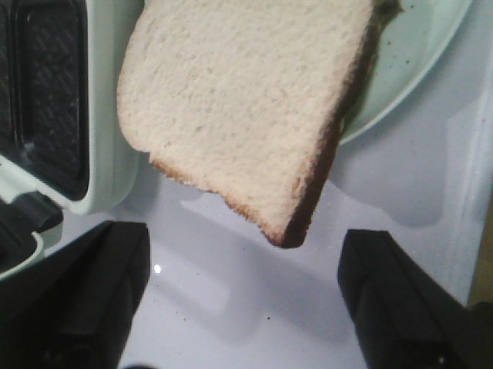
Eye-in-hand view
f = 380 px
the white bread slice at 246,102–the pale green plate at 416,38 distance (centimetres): 7.5
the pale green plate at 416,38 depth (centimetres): 15.4
